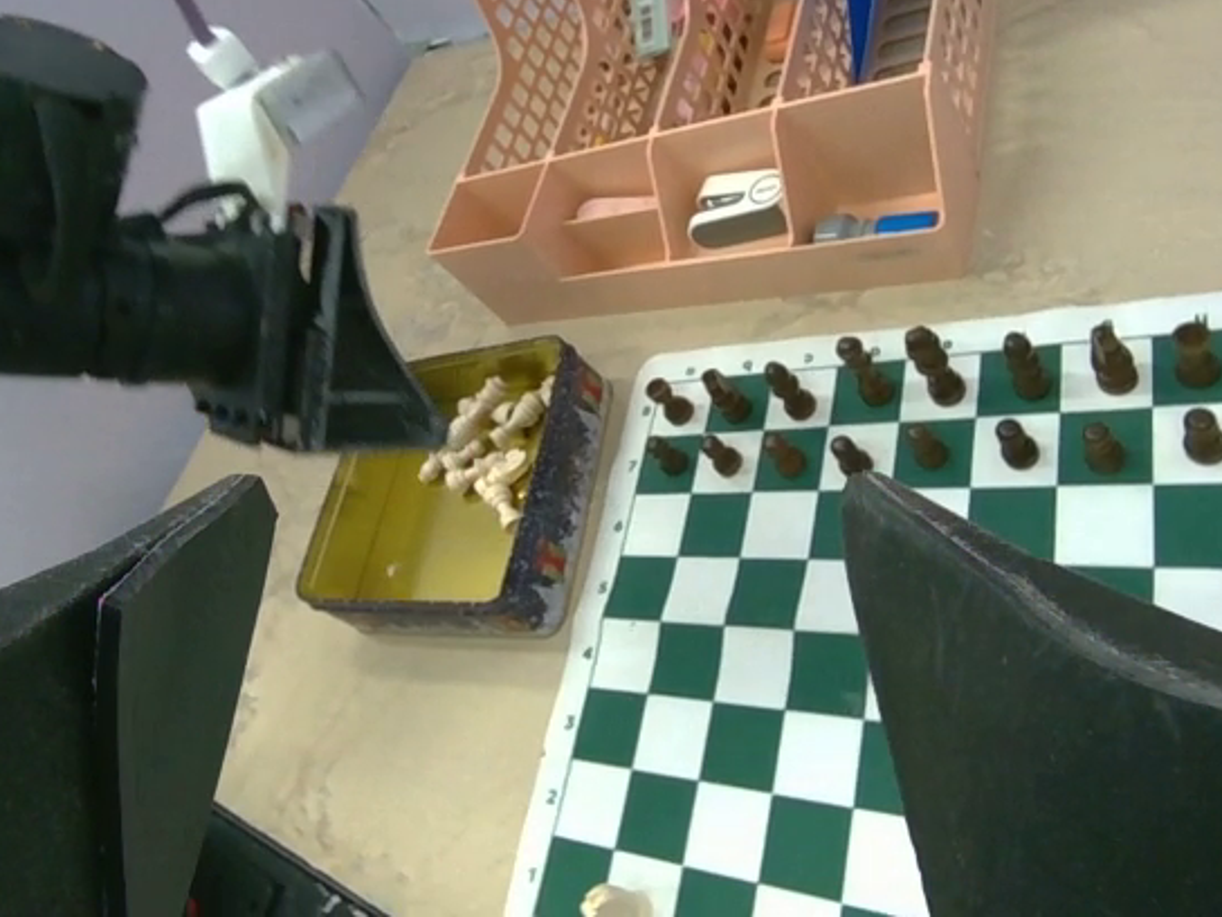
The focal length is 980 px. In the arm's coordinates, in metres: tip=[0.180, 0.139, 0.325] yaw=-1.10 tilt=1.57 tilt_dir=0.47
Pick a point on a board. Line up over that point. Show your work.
Board: at (715, 794)
Where the gripper would land: (1044, 878)
Offset right in the image ≈ -0.129 m
Offset up in the image ≈ 0.051 m
Image right, in the arm's axes = (cos(yaw), sin(yaw)) = (cos(-1.10), sin(-1.10)) = (0.454, -0.891)
Image up, in the arm's axes = (-sin(yaw), cos(yaw)) = (0.891, 0.454)
Move = offset right × image right + offset up × image up = -0.129 × (0.454, -0.891) + 0.051 × (0.891, 0.454) = (-0.013, 0.138) m
New position = tip + move = (0.180, 0.139) + (-0.013, 0.138) = (0.167, 0.277) m
Distance to move = √((-0.013)² + 0.138²) = 0.139 m
Lined up before moving (within 0.02 m)? 0.139 ≥ 0.02, so no
